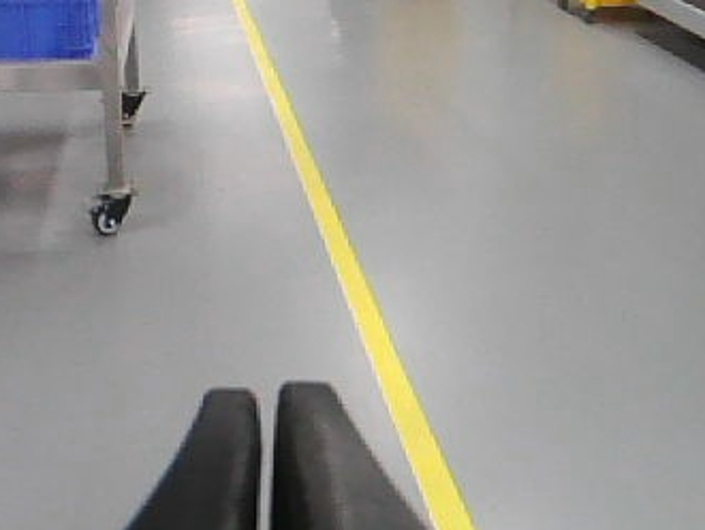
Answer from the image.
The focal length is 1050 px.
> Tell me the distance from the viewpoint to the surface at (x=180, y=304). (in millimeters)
Somewhere near 2087 mm.
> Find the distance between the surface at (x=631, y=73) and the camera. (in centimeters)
About 362.5 cm from the camera.
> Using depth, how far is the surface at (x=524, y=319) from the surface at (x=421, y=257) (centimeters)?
It comes to 30.9 cm.
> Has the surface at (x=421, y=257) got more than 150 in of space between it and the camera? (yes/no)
No
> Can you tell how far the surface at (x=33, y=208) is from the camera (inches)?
Estimated at 96.6 in.
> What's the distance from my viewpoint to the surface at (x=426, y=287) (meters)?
It's 2.197 m away.
